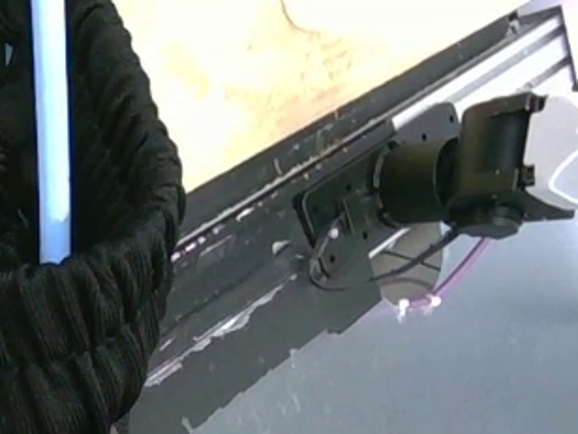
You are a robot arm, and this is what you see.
Query: In terms of distance from the camera, by what margin does the surface at 321,384 exceed the surface at 141,46?
Result: Approx. 3.9 inches
Query: The surface at 263,79 is how far from the camera?
Result: Approx. 23.7 inches
Query: What distance is the surface at 30,286 from the camera at?
Result: Approx. 3.6 inches
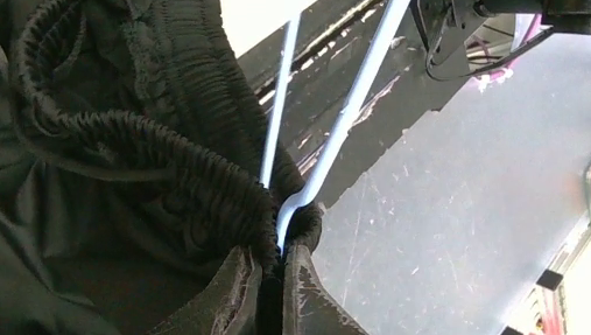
Query: In terms of distance from the camera, by what margin does the surface at 35,173 exceed the surface at 98,167?
Result: Approx. 1.5 inches
Query: The surface at 370,116 is how far from the camera?
Result: Approx. 15.9 inches
Query: What distance is the surface at 444,229 from the camera at?
Result: Approx. 20.5 inches
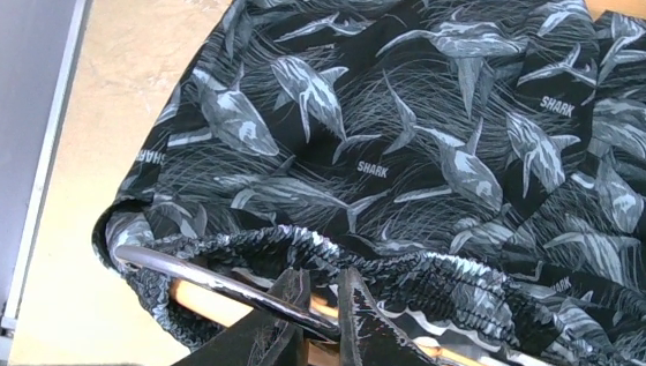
Query: In terms of distance from the camera, by what margin does the surface at 635,238 exceed the surface at 265,300?
Result: Approx. 10.4 inches
Query: The surface at 46,125 is how far from the camera?
Result: Approx. 19.9 inches
Query: What distance is the surface at 505,184 from the camera at?
Result: Approx. 15.4 inches
